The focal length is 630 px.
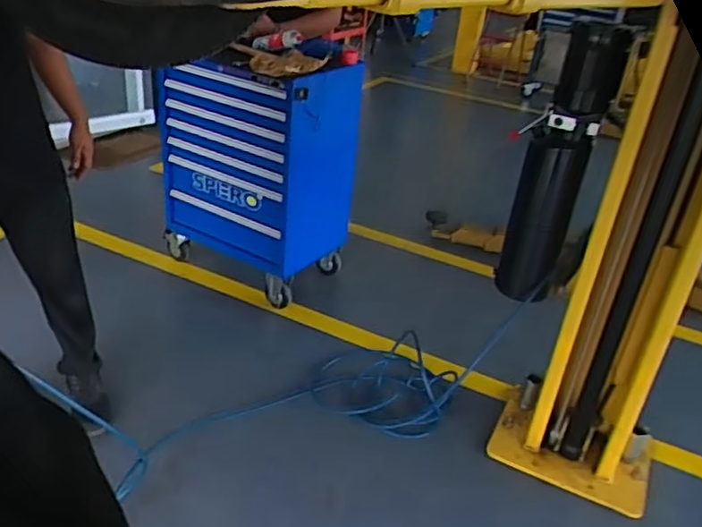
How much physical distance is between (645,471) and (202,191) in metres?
2.010

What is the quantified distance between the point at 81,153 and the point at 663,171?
5.385ft

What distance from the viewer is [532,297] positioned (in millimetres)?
2007

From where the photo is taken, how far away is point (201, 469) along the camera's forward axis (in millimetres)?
1874

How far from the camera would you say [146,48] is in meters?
1.258

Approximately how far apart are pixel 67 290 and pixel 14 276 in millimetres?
152

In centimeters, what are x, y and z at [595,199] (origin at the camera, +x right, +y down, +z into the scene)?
(70.6, -18.4, 183.5)

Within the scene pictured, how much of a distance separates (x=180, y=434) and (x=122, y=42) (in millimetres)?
1143

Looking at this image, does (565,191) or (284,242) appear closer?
(565,191)

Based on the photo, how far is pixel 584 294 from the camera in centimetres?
186.8

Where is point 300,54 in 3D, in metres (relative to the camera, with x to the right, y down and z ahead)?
(-0.195, -0.802, 2.432)

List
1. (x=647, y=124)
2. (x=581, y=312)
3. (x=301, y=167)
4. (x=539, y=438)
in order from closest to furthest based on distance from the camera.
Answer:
(x=647, y=124) < (x=581, y=312) < (x=539, y=438) < (x=301, y=167)

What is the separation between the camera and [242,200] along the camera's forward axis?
2.620m

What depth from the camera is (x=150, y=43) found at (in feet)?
4.098

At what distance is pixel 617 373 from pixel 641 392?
0.110m

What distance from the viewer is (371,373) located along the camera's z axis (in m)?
2.286

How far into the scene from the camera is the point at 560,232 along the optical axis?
192.9 centimetres

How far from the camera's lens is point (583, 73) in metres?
1.695

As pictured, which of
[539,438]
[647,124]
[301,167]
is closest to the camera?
[647,124]

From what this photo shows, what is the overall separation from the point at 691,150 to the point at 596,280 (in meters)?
0.429

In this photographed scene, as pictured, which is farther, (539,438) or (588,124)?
(539,438)

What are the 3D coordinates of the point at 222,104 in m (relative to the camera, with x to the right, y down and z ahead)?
(-0.511, -0.631, 2.517)

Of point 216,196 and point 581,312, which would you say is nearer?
point 581,312
